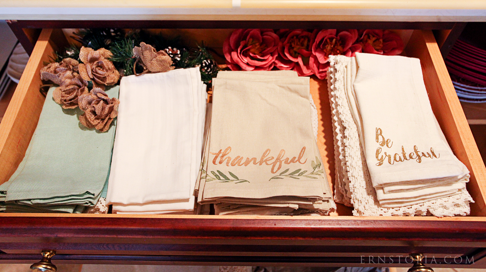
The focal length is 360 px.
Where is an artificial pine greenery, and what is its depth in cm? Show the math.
Position in the image: (133, 40)
Opposite edges: (56, 53), (215, 62)
Span in pixels = sqrt((215 - 56)^2 + (62 - 53)^2) = 159 px
Actual span: about 31.3 cm
Distance = focal length * actual span / span in pixels = 360 * 31.3 / 159 = 70.9 cm
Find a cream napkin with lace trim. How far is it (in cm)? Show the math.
Position in the image: (358, 166)
Opposite edges: (327, 77), (437, 215)
Span in pixels = sqrt((437 - 327)^2 + (215 - 77)^2) = 176 px
Actual span: about 29.1 cm
Distance = focal length * actual span / span in pixels = 360 * 29.1 / 176 = 59.5 cm
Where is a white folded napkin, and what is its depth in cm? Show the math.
Position in the image: (158, 141)
Opposite edges: (145, 211), (172, 70)
Span in pixels = sqrt((172 - 145)^2 + (211 - 70)^2) = 144 px
Actual span: about 24.8 cm
Distance = focal length * actual span / span in pixels = 360 * 24.8 / 144 = 62.0 cm
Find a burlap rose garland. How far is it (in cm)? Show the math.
Position in the image: (79, 88)
Opposite edges: (66, 58), (109, 126)
Span in pixels = sqrt((109 - 66)^2 + (126 - 58)^2) = 80 px
Actual span: about 14.5 cm
Distance = focal length * actual span / span in pixels = 360 * 14.5 / 80 = 65.2 cm
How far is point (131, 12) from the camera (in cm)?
62.7
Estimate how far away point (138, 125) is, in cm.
64.2
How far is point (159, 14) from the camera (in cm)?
63.4
